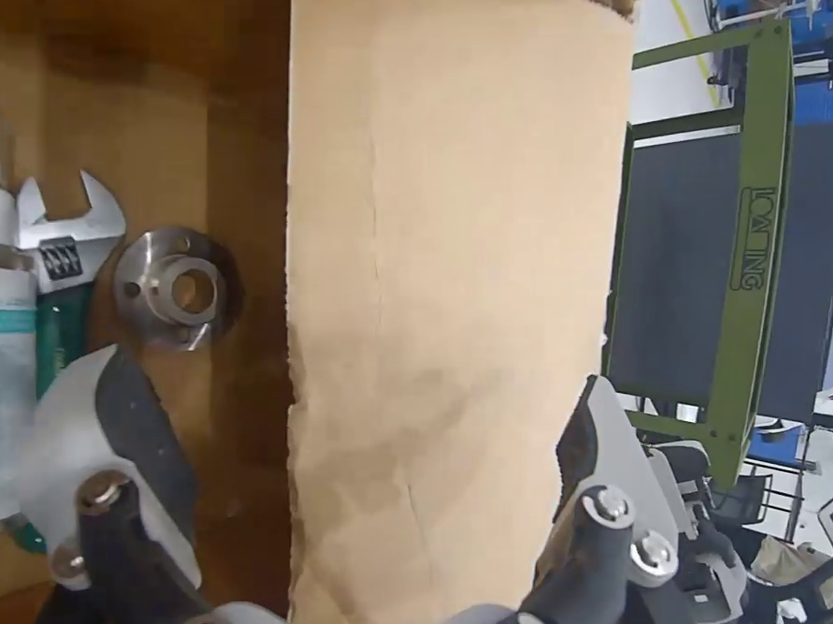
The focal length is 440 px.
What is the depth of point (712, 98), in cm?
331.6
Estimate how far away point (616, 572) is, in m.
0.071
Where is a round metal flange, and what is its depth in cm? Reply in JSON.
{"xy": [176, 285], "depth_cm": 19.9}
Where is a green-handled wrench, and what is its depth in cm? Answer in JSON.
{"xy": [75, 248], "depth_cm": 16.8}
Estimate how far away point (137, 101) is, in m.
0.180
